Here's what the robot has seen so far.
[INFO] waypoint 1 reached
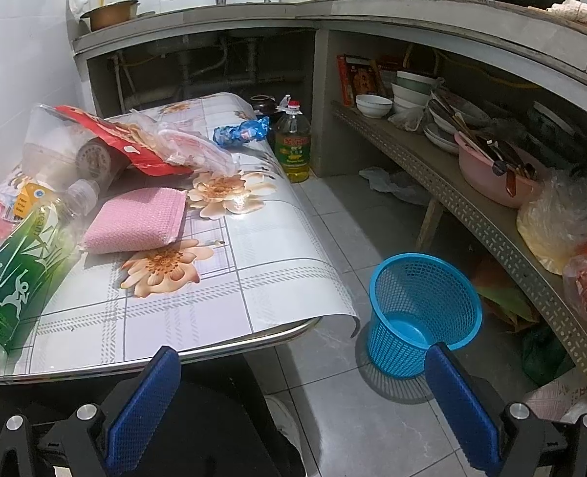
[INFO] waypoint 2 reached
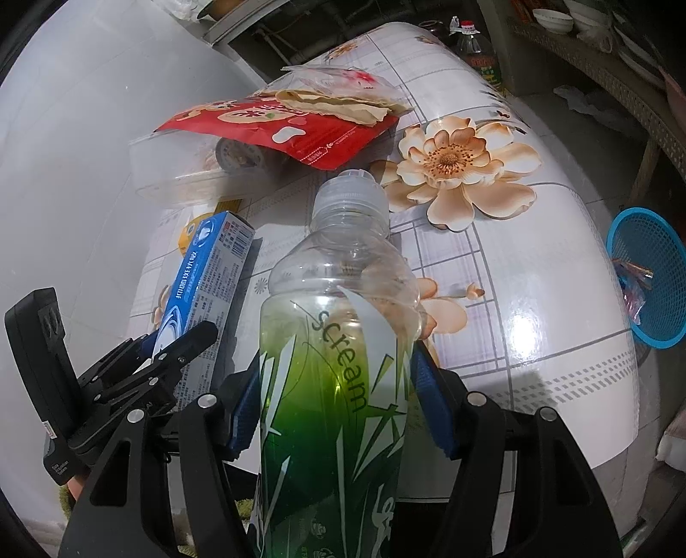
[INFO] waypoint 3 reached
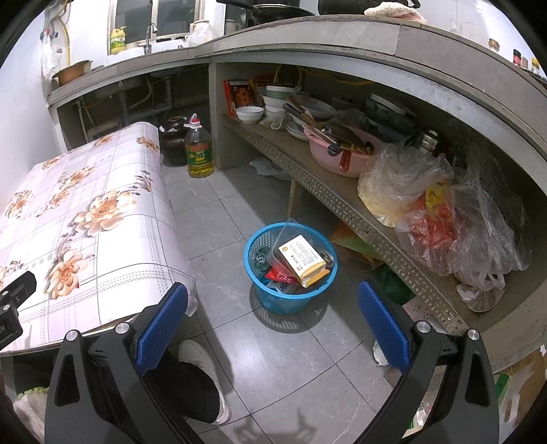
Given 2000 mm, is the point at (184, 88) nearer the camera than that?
Yes.
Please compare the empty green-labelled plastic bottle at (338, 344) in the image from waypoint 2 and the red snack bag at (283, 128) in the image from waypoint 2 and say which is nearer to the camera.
The empty green-labelled plastic bottle, it seems.
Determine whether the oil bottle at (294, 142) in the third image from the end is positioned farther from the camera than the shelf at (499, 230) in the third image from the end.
Yes.
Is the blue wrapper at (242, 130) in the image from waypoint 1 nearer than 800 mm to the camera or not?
Yes.
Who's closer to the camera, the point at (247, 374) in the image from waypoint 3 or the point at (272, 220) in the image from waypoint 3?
That's the point at (247, 374) in the image from waypoint 3.
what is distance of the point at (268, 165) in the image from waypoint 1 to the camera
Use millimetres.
About 409 mm from the camera.
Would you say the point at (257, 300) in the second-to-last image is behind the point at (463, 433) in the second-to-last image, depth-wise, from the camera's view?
Yes.
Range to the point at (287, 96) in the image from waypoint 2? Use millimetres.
It's 167 mm away.
